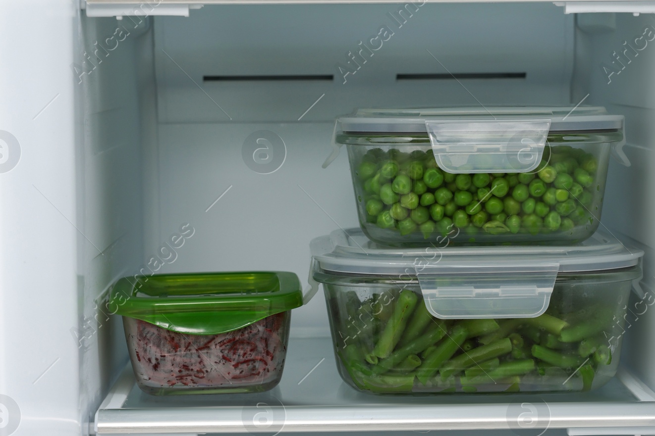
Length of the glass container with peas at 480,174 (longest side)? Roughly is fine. 16 cm
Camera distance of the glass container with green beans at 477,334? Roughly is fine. 91 cm
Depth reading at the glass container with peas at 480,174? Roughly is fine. 91 cm
